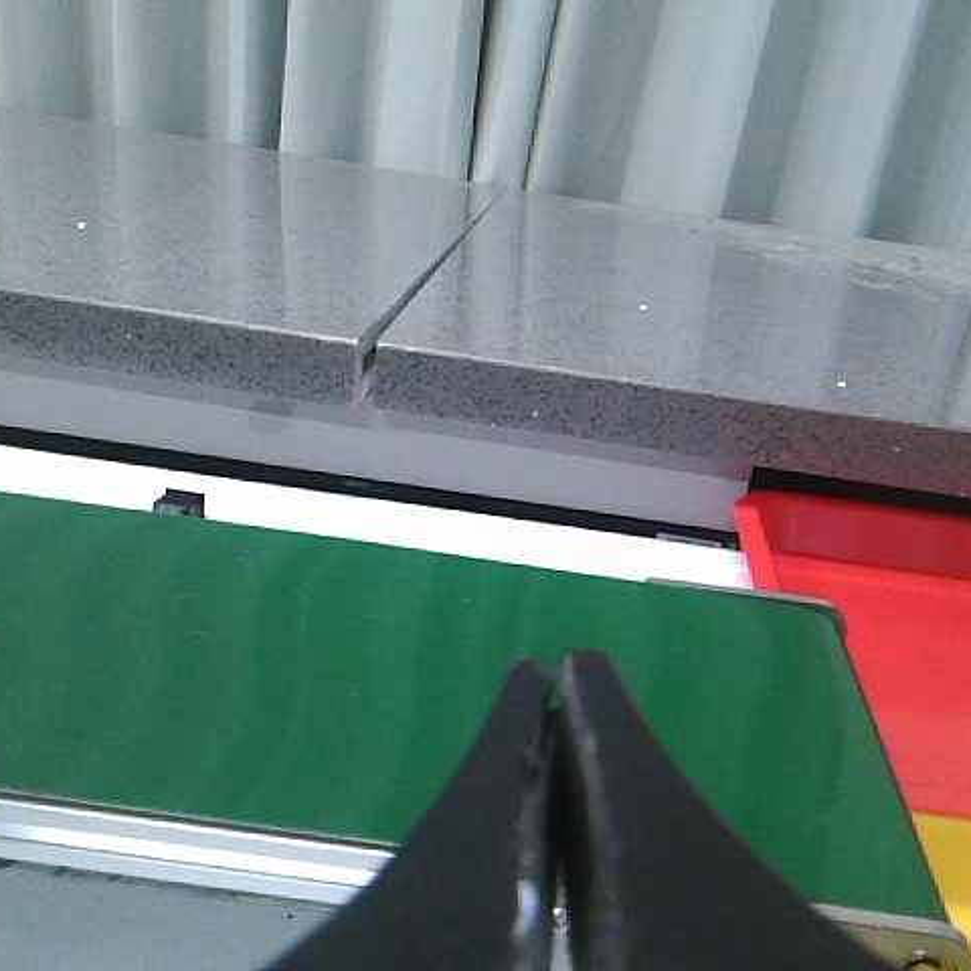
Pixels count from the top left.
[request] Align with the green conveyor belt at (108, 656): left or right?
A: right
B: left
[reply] B
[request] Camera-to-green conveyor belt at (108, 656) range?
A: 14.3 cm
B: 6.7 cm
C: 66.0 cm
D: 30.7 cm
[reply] D
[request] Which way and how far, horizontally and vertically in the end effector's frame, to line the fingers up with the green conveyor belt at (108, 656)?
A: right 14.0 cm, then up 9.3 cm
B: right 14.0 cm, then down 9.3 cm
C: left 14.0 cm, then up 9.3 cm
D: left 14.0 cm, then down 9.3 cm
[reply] D
